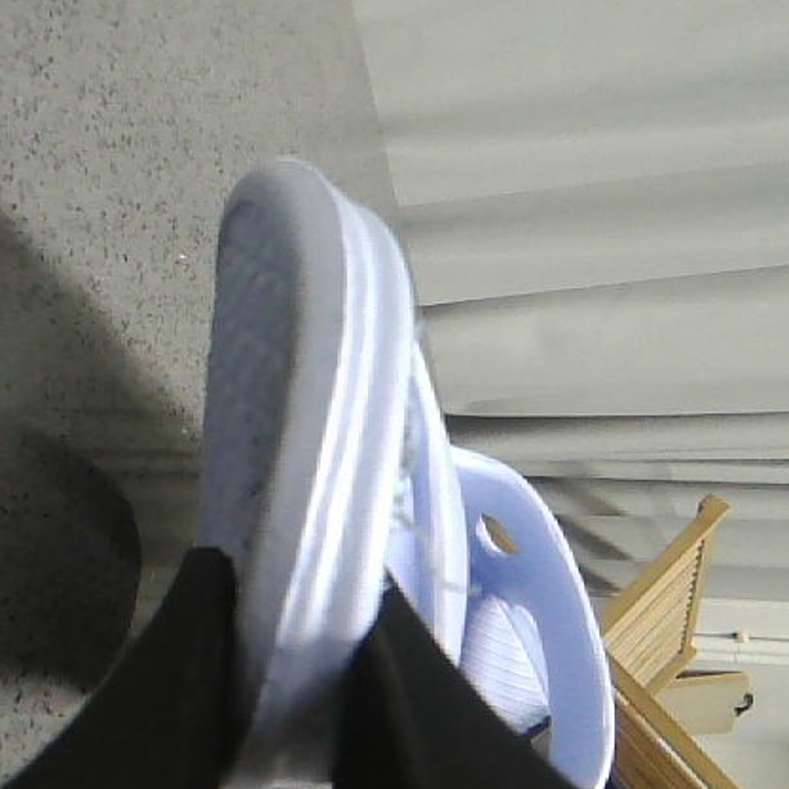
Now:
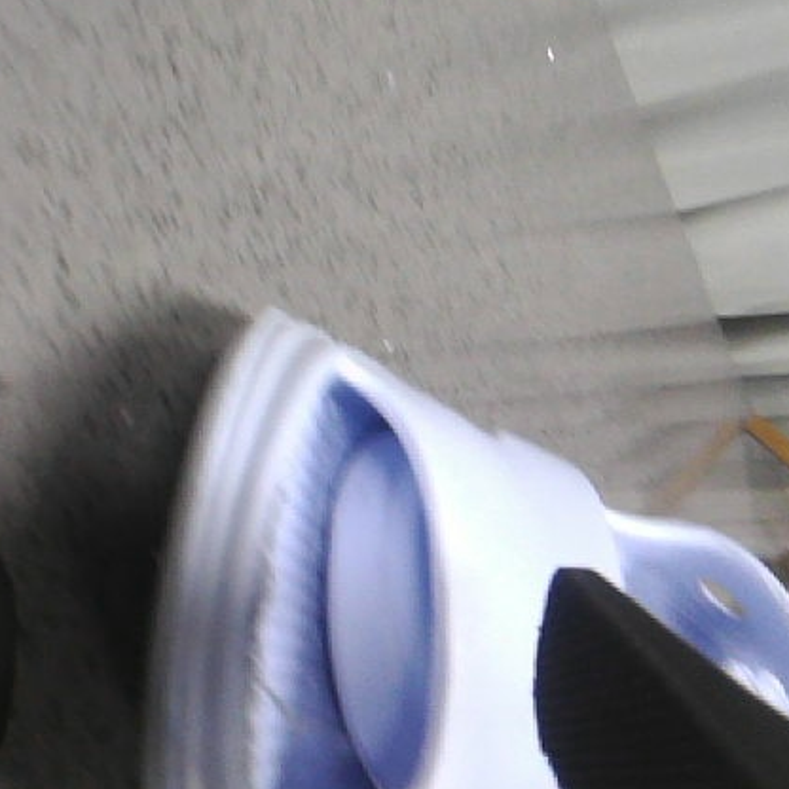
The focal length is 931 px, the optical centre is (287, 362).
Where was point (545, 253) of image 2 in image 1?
hidden
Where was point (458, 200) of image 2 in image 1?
hidden
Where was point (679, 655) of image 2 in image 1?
on the gripper
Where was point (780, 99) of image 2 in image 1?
[503, 221]
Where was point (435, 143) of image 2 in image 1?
[238, 137]
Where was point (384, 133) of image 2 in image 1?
[202, 107]
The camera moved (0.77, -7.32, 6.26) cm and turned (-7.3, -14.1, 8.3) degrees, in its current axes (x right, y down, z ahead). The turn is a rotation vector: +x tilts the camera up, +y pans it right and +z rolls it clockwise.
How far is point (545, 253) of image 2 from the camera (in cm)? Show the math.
In image 1: hidden, so can't triangulate
Estimated depth ≈ 40.2 cm
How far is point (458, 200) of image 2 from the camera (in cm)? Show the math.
In image 1: hidden, so can't triangulate
Estimated depth ≈ 31.9 cm
